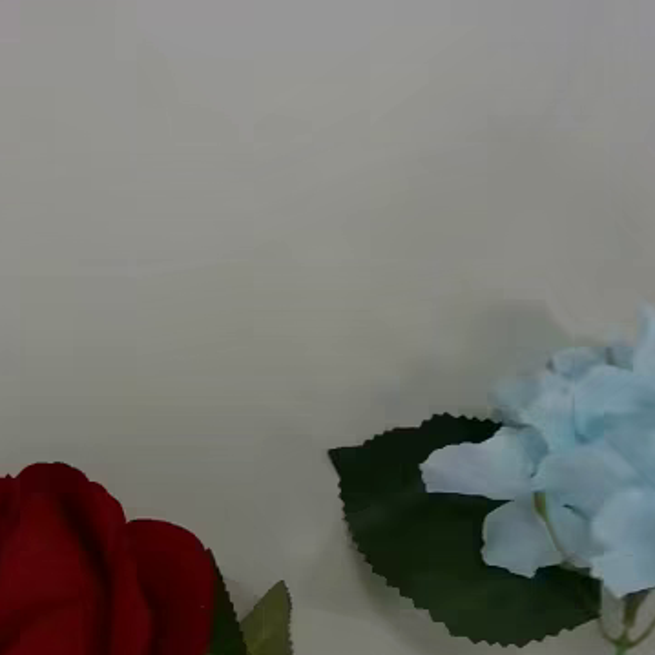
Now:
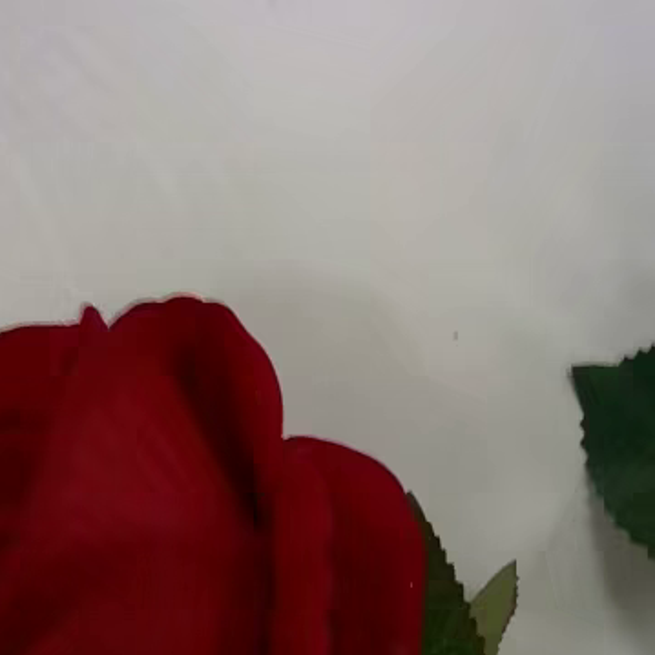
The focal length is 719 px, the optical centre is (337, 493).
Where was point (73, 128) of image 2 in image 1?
out of view
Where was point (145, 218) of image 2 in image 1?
[41, 381]
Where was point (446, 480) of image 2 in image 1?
[247, 525]
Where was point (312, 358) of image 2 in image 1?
[154, 457]
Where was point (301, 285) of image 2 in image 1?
[144, 413]
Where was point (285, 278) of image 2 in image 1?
[133, 409]
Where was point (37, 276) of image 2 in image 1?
out of view
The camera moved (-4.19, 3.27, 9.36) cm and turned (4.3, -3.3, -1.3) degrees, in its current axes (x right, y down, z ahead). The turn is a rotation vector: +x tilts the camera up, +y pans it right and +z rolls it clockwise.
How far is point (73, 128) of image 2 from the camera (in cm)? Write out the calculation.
Same point in image 1: out of view, so can't triangulate
Depth by eye: about 13.0 cm
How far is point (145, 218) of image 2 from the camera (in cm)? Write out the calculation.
Same point in image 1: (41, 381)
Lens distortion: small
Corrected for the turn = (41, 381) rotated by (-4.3, 3.3, 1.3) degrees = (93, 432)
Parallax in y = 432 - 218 = 214 px
Pixels from centre = 432 - 493 = -61 px
Depth = (focal length * move down - pixels from centre * move ahead) / parallax = (719 * 3.27 - (-61) * 9.36) / 214 = (2351.13 - (-570.96)) / 214 = 2922.09 / 214 = 13.7 cm
